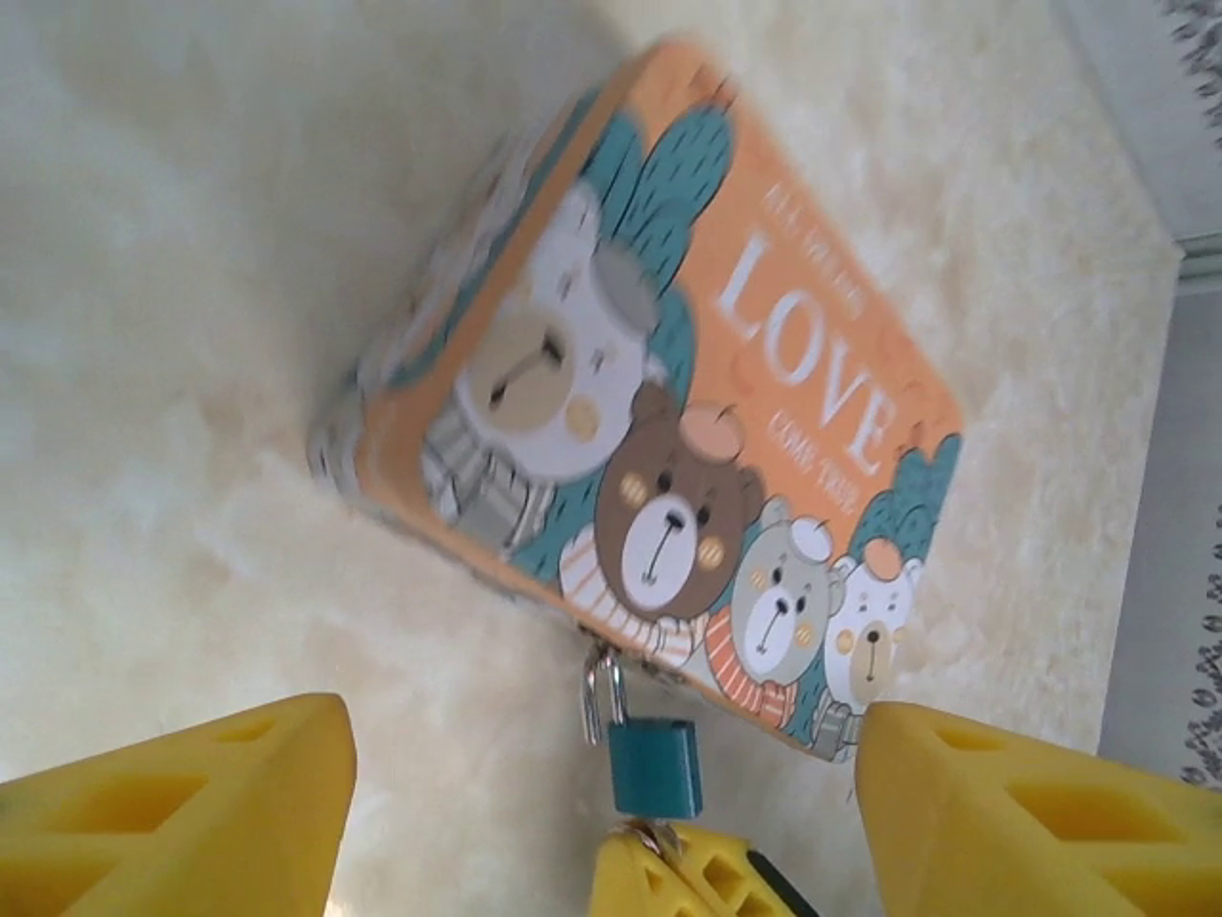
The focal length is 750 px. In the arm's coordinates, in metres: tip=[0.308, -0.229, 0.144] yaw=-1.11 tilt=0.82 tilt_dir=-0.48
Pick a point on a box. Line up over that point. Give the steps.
Box: at (646, 400)
Going straight down, the gripper lands at: (276, 594)
Offset right in the picture ≈ 0.056 m
Offset up in the picture ≈ 0.048 m
Picture right, in the arm's axes = (cos(yaw), sin(yaw)) = (cos(-1.11), sin(-1.11)) = (0.445, -0.896)
Picture up, in the arm's axes = (-sin(yaw), cos(yaw)) = (0.896, 0.445)
Move = offset right × picture right + offset up × picture up = 0.056 × (0.445, -0.896) + 0.048 × (0.896, 0.445) = (0.068, -0.029) m
Target = tip + move = (0.308, -0.229) + (0.068, -0.029) = (0.376, -0.258) m
Distance to move = √(0.068² + (-0.029)²) = 0.074 m
Lined up before moving (within 0.02 m)? 0.074 ≥ 0.02, so no
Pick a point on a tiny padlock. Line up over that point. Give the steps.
Tiny padlock: at (655, 765)
Going straight down, the gripper lands at: (276, 594)
Offset right in the picture ≈ 0.080 m
Offset up in the picture ≈ -0.048 m
Picture right, in the arm's axes = (cos(yaw), sin(yaw)) = (cos(-1.11), sin(-1.11)) = (0.445, -0.896)
Picture up, in the arm's axes = (-sin(yaw), cos(yaw)) = (0.896, 0.445)
Move = offset right × picture right + offset up × picture up = 0.080 × (0.445, -0.896) + (-0.048) × (0.896, 0.445) = (-0.007, -0.093) m
Target = tip + move = (0.308, -0.229) + (-0.007, -0.093) = (0.301, -0.322) m
Distance to move = √((-0.007)² + (-0.093)²) = 0.093 m
Lined up before moving (within 0.02 m)? 0.093 ≥ 0.02, so no
